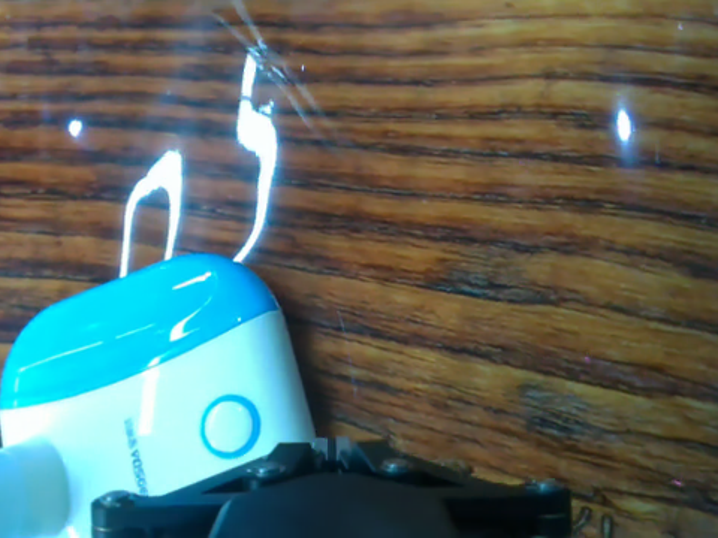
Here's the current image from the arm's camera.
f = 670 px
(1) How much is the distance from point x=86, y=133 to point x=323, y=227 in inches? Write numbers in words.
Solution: six inches
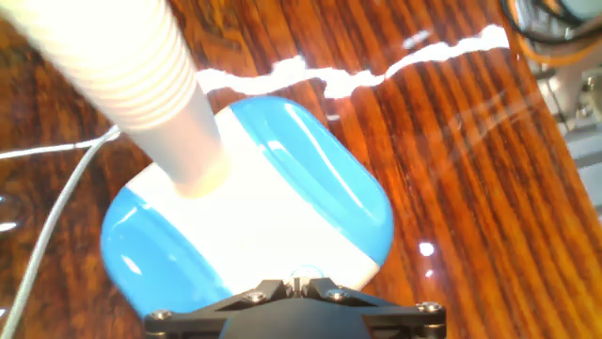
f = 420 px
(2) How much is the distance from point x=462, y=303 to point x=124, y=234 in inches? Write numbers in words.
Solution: nine inches
